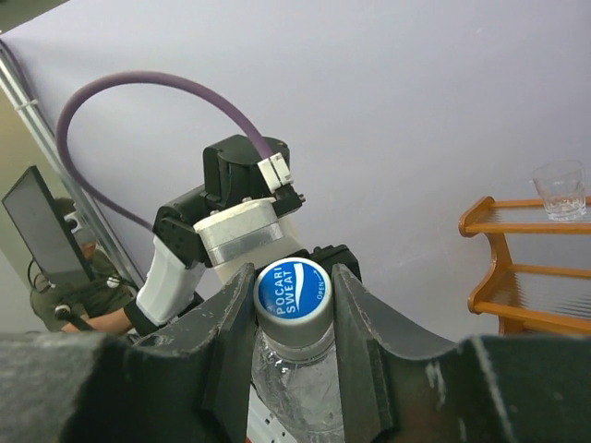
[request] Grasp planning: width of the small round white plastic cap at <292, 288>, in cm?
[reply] About 2.6 cm across.
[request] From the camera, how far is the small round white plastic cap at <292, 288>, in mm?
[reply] About 126 mm from the camera.
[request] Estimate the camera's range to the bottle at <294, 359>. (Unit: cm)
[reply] About 14.2 cm from the camera.
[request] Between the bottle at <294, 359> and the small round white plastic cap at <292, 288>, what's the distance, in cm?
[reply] Around 3.5 cm.
